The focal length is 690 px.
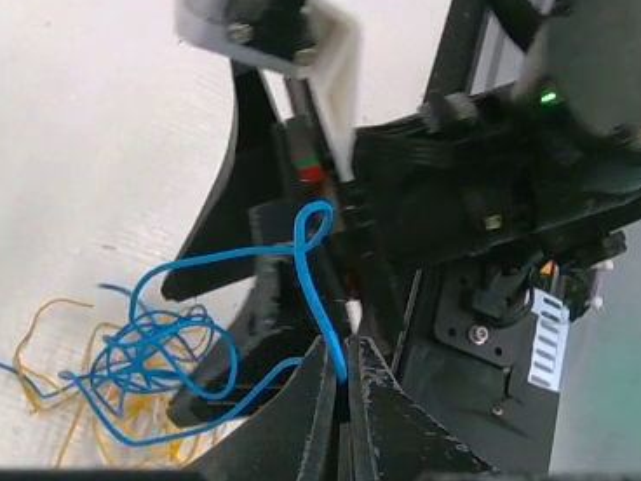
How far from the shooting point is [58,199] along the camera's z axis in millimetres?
417

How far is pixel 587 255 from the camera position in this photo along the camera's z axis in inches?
15.87

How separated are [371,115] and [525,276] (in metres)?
0.167

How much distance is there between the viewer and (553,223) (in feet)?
0.767

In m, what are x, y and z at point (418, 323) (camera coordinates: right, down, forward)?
(0.068, 0.059, 0.476)

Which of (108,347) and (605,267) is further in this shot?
(605,267)

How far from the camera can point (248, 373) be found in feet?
0.821

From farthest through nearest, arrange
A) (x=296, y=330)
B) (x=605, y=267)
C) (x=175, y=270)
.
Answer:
(x=605, y=267) > (x=175, y=270) > (x=296, y=330)

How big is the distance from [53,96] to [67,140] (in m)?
0.030

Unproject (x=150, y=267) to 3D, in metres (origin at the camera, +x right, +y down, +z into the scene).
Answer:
(-0.105, 0.017, 0.424)

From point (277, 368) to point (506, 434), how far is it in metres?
0.283

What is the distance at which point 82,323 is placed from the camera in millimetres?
400

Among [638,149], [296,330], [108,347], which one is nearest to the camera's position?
[638,149]

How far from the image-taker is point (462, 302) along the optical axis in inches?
19.04

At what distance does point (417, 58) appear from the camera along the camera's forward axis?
21.61 inches

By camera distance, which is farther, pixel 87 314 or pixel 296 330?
pixel 87 314

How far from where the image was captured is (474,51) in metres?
0.576

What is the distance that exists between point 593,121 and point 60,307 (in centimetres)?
32.5

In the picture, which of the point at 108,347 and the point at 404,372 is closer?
the point at 108,347

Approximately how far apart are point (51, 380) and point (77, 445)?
3.9 centimetres

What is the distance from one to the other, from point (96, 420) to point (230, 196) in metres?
0.183

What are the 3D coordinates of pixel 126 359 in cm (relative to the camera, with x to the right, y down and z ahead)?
(-11.5, 7.0, 40.0)

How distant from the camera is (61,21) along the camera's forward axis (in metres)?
0.451
